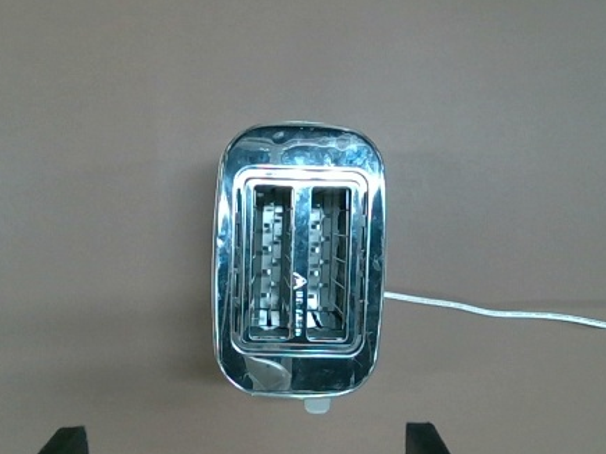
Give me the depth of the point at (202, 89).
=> 65.3 cm.
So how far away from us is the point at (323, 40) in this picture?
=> 66.1 cm.
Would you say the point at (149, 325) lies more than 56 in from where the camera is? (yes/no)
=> No.
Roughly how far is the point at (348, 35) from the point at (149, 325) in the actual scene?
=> 43.1 cm.
